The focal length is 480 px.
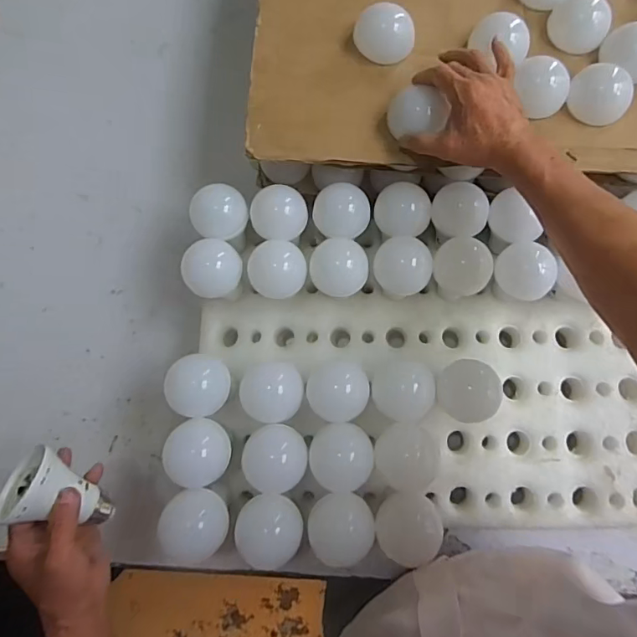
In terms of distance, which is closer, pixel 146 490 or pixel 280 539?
pixel 280 539

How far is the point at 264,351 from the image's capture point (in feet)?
2.015

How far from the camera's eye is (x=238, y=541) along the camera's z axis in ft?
1.627

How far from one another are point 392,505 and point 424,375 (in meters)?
0.133

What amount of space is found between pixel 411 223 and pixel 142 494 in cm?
48.1

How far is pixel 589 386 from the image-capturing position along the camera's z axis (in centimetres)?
57.5

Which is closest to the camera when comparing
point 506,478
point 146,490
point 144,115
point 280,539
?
point 280,539

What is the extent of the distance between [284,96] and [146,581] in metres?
1.304

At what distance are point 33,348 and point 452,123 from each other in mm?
621

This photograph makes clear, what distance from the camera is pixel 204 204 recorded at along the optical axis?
547 millimetres

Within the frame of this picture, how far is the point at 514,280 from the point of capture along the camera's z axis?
1.731 ft

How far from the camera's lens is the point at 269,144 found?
523 mm

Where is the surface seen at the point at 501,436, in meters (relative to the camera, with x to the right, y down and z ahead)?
(0.218, 0.137, 0.574)

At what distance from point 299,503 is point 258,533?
0.286 feet

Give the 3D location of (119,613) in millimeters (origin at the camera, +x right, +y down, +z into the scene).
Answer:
(-499, 741, 1326)

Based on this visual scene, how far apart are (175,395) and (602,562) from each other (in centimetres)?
56.4

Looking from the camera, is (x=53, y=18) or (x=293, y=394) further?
(x=53, y=18)

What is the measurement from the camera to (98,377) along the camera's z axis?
681 millimetres

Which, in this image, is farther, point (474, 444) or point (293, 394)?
point (474, 444)

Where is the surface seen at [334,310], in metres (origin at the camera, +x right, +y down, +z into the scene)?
(0.021, -0.012, 0.605)

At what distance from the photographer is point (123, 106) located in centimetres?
73.6

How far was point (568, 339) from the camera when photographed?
59.3 cm

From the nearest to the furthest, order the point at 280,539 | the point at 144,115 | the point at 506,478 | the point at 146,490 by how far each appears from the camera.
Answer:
the point at 280,539
the point at 506,478
the point at 146,490
the point at 144,115
